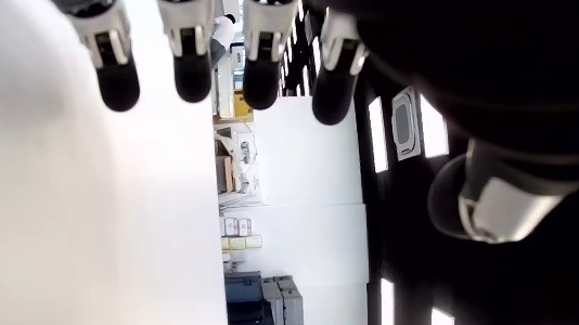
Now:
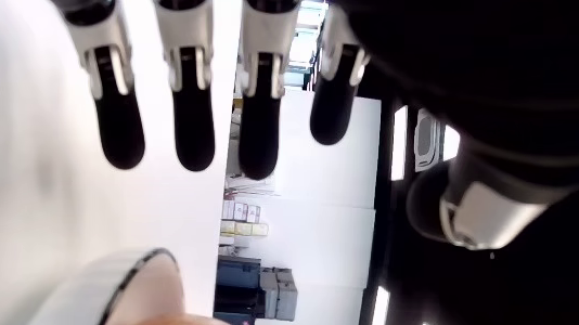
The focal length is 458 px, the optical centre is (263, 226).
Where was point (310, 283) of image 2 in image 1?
[312, 286]
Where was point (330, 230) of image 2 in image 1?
[323, 230]
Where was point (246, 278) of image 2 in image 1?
[249, 292]
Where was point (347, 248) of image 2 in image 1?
[344, 246]
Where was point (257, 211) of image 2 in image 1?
[248, 224]
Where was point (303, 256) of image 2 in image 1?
[301, 261]
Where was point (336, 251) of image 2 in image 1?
[333, 251]
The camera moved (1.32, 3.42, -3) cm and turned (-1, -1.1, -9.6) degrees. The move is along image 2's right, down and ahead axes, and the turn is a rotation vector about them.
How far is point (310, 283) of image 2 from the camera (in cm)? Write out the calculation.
In image 1: (312, 286)
Lens distortion: small
With the camera's turn undone = (312, 286) rotated by (1, 1.1, 9.6) degrees = (311, 286)
Parallax in y = 286 - 283 = 3 px, too small to triangulate
Depth by eye ≈ 507.0 cm
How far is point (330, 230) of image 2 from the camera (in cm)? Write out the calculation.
In image 1: (323, 230)
Lens distortion: small
With the camera's turn undone = (323, 230) rotated by (1, 1.1, 9.6) degrees = (331, 233)
Parallax in y = 233 - 230 = 3 px, too small to triangulate
Depth by eye ≈ 503.8 cm
